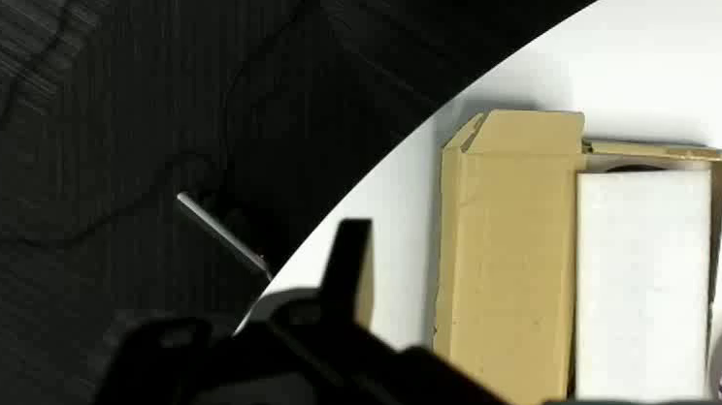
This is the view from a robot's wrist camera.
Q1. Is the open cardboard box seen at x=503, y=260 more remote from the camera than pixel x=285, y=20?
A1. No.

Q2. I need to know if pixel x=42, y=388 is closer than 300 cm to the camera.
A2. Yes.

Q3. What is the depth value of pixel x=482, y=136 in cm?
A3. The camera sees pixel x=482, y=136 at a depth of 57.4 cm.

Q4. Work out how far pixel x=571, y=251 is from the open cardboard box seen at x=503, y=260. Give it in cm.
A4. The distance separating pixel x=571, y=251 and the open cardboard box seen at x=503, y=260 is roughly 5.9 cm.

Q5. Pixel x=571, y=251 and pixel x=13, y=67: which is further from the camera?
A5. Of pixel x=571, y=251 and pixel x=13, y=67, the one farther from the camera is pixel x=13, y=67.

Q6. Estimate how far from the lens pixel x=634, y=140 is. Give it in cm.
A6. The estimated depth of pixel x=634, y=140 from the camera is 61.9 cm.

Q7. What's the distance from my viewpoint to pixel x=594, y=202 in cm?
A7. As far as I can tell, pixel x=594, y=202 is 58.8 cm from the camera.

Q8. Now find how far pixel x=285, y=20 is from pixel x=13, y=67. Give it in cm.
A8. The distance separating pixel x=13, y=67 and pixel x=285, y=20 is roughly 54.7 cm.

